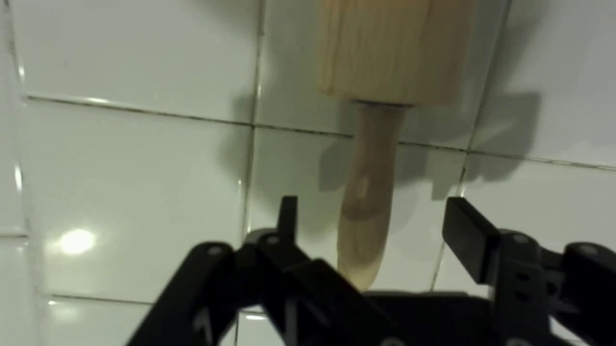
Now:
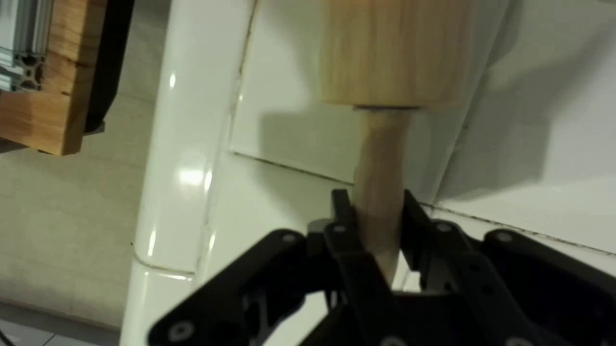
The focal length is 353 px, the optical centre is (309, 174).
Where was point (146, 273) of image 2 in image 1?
out of view
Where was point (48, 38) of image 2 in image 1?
out of view
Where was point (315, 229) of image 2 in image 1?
on the gripper
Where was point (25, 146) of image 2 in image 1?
out of view
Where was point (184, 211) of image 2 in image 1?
out of view
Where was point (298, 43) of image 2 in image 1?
out of view
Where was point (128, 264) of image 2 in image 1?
hidden
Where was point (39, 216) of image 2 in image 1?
out of view
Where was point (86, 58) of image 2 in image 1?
out of view
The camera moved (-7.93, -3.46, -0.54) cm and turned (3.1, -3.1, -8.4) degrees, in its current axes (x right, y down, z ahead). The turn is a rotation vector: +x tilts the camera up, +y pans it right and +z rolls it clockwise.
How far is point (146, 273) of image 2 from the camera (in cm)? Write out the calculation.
Match in image 1: out of view, so can't triangulate
Estimated depth ≈ 20.2 cm
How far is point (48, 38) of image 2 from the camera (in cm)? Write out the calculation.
Match in image 1: out of view, so can't triangulate
Estimated depth ≈ 33.8 cm
